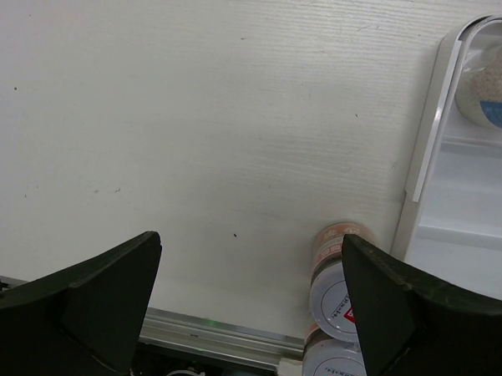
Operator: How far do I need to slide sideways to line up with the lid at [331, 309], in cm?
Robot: 5.6 right
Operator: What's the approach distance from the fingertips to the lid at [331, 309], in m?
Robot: 0.009
